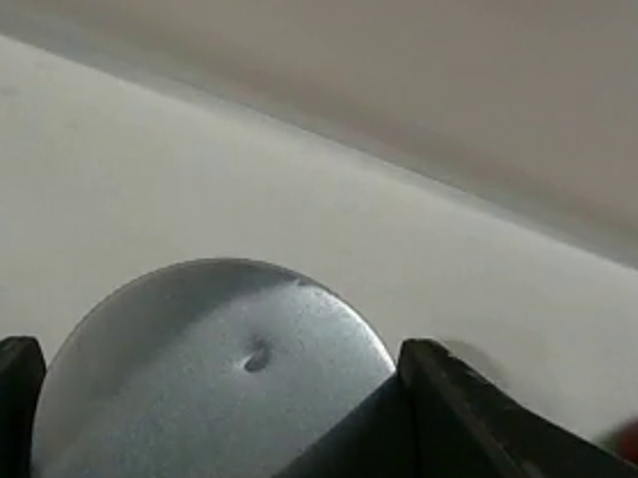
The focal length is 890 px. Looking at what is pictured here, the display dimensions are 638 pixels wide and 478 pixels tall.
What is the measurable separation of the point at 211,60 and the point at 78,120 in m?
0.113

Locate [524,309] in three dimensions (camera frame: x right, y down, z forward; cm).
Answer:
(15.2, 5.3, 67.6)

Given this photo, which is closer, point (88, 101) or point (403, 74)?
point (88, 101)

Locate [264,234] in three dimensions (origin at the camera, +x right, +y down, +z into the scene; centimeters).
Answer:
(-3.8, -0.3, 59.9)

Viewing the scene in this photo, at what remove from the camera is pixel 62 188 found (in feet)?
1.789

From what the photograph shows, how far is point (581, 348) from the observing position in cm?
68.1

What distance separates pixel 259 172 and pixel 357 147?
0.317 ft

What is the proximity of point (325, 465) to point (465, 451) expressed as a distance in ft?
0.081

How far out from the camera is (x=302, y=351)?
13.0cm

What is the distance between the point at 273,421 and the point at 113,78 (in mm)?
522

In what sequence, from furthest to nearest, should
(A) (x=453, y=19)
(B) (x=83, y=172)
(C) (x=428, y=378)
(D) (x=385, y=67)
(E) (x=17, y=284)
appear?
(D) (x=385, y=67)
(A) (x=453, y=19)
(B) (x=83, y=172)
(E) (x=17, y=284)
(C) (x=428, y=378)

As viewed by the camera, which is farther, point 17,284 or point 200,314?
point 17,284

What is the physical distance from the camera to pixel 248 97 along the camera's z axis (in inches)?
25.93

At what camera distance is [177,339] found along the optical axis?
12.7cm

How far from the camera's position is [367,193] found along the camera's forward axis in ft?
2.183

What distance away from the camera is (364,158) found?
684 mm

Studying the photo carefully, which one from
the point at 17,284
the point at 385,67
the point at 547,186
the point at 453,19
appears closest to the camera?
the point at 17,284

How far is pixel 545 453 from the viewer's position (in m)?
0.095

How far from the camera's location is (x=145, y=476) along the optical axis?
0.121m

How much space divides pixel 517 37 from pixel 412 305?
192 millimetres

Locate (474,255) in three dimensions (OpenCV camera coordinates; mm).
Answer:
(116, 12, 682)

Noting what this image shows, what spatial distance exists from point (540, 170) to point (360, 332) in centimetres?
60.7

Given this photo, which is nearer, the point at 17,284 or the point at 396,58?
the point at 17,284
